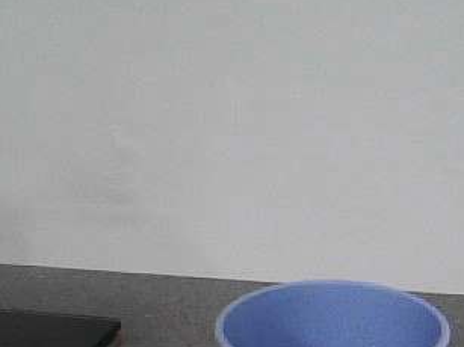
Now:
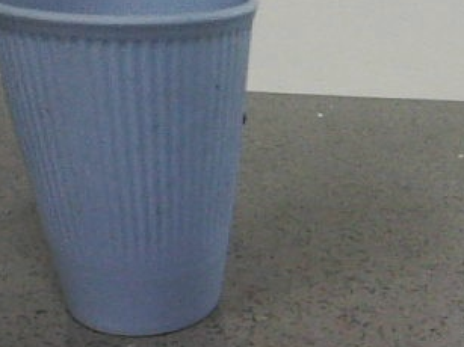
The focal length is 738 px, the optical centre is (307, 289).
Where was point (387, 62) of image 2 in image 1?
out of view
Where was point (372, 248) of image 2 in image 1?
out of view
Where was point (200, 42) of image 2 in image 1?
out of view
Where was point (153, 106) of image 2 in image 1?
out of view
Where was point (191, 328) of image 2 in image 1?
out of view
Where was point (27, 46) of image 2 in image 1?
out of view
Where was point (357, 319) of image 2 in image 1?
out of view
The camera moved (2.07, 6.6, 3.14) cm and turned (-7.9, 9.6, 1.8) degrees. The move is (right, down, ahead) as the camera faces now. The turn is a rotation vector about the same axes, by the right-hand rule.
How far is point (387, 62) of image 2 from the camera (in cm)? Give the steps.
Same point in image 1: out of view, so can't triangulate
Depth by eye ≈ 52.6 cm
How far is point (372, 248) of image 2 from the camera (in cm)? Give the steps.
Same point in image 1: out of view, so can't triangulate
Depth by eye ≈ 32.7 cm
